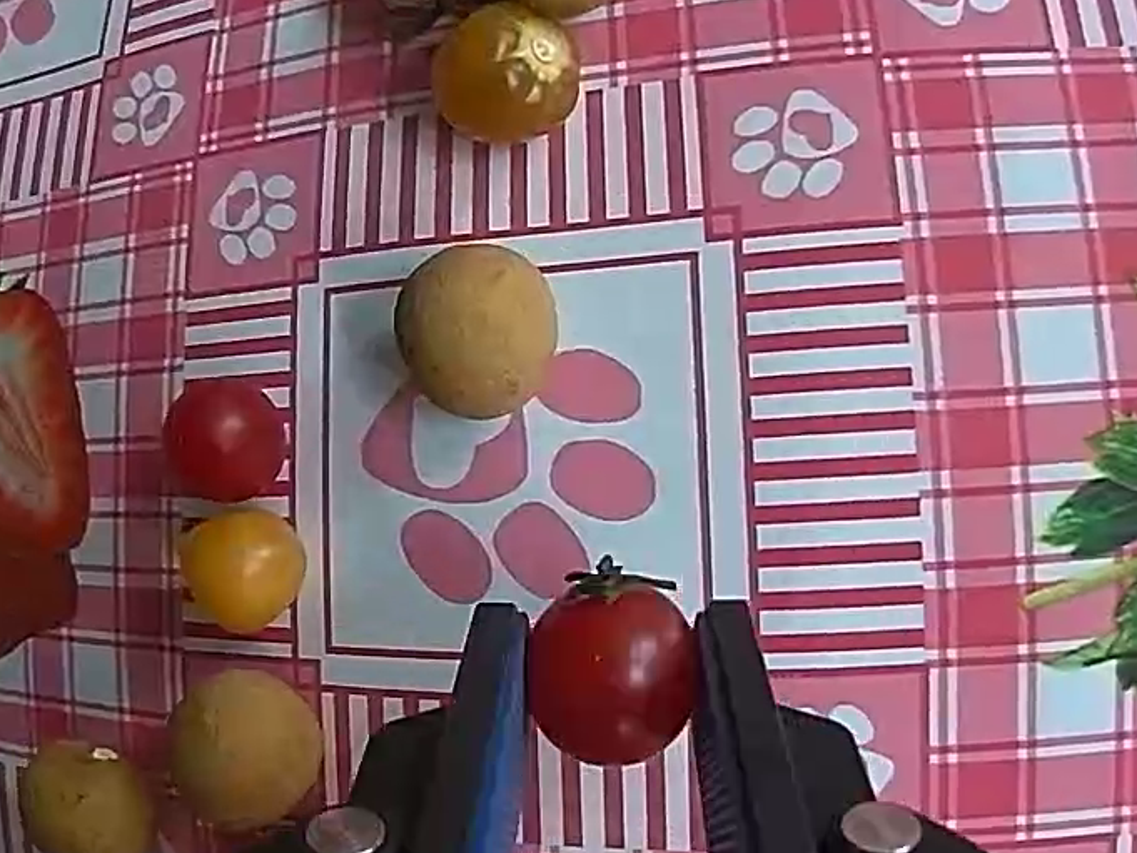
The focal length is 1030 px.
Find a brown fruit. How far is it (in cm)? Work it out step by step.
Pixel: (476, 312)
Edge pixels: (475, 244), (475, 418)
Size in the image = 418 − 244 = 174 px
True size ≈ 2.5 cm
Depth = focal length × true size / size in the image = 1030 × 2.5 / 174 = 14.8 cm
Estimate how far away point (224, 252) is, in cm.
18.0
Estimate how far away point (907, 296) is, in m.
0.147
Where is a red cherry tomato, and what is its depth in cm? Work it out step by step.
Pixel: (615, 643)
Edge pixels: (611, 560), (611, 763)
Size in the image = 763 − 560 = 203 px
True size ≈ 2.4 cm
Depth = focal length × true size / size in the image = 1030 × 2.4 / 203 = 12.2 cm
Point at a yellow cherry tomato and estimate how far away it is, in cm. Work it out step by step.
Pixel: (234, 561)
Edge pixels: (224, 511), (262, 627)
Size in the image = √((262 − 224)² + (627 − 511)²) = 122 px
True size ≈ 1.9 cm
Depth = focal length × true size / size in the image = 1030 × 1.9 / 122 = 16.0 cm
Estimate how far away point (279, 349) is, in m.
0.174
